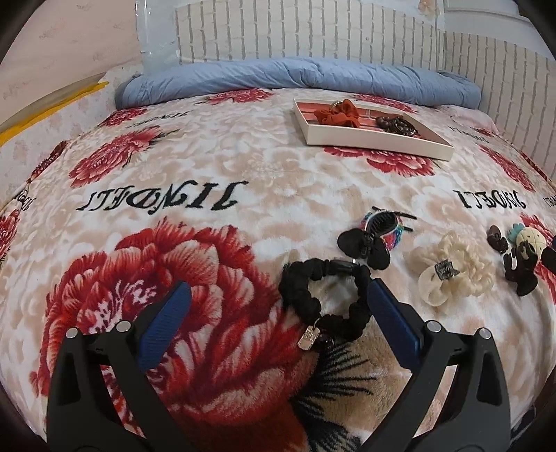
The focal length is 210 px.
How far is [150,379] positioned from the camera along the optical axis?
8.3 cm

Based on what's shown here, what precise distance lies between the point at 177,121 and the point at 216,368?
57.3cm

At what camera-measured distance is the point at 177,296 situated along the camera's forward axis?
9.4 cm

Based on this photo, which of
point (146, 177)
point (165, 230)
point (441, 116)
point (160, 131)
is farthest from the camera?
point (441, 116)

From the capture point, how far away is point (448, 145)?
13.26 inches

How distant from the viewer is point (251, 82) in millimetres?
767

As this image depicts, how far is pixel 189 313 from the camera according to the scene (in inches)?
4.89

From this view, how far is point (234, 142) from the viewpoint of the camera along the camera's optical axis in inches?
13.50

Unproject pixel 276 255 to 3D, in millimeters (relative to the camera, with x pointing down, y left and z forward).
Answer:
(27, 1, 171)

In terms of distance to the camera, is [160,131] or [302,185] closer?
[302,185]

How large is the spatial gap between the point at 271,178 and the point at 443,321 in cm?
23.5

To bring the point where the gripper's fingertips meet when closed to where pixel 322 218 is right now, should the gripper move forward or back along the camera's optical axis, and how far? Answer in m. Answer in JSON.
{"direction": "forward", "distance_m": 0.077}

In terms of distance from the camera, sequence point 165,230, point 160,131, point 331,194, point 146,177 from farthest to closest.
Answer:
1. point 160,131
2. point 146,177
3. point 331,194
4. point 165,230

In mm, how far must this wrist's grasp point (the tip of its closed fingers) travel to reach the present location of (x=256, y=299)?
24

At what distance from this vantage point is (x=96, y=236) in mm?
182

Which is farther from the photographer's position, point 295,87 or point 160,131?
point 295,87

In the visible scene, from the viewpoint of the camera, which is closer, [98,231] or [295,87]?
[98,231]

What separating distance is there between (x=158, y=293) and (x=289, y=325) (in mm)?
97

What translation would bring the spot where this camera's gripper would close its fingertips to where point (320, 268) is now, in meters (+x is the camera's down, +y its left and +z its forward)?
(-0.001, -0.031, 0.019)

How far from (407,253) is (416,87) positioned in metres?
1.037

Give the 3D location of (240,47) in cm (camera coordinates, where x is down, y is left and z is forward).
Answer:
(-104.1, 22.6, 96.3)

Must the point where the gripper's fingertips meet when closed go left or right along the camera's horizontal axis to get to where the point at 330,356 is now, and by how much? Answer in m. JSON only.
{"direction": "right", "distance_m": 0.032}

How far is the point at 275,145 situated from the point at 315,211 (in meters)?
0.168

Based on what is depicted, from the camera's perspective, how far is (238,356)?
106 mm

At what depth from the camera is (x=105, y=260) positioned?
0.500 ft

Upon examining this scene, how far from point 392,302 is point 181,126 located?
20.99 inches

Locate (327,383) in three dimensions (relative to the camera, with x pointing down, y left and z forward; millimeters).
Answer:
(92, -28, 94)
